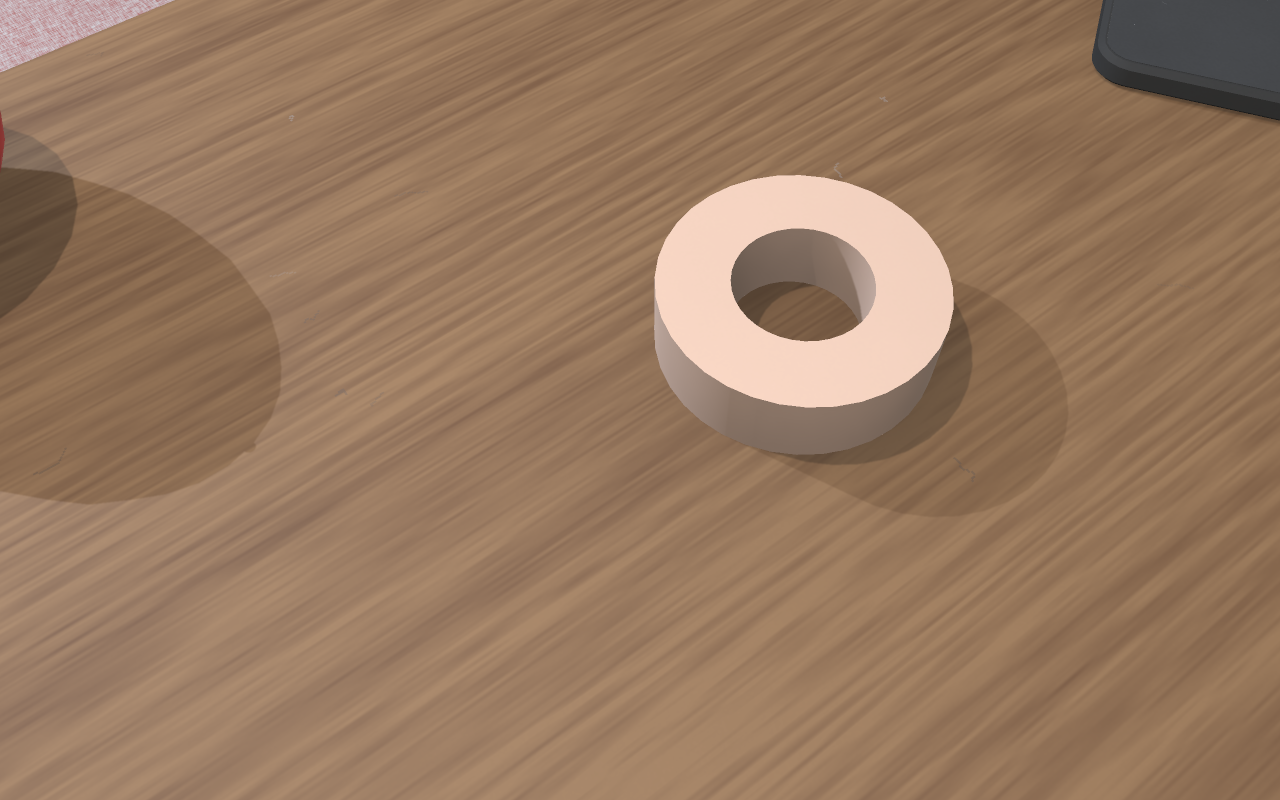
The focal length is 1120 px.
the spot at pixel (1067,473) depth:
243 mm
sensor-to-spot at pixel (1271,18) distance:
313 mm
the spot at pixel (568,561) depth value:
232 mm
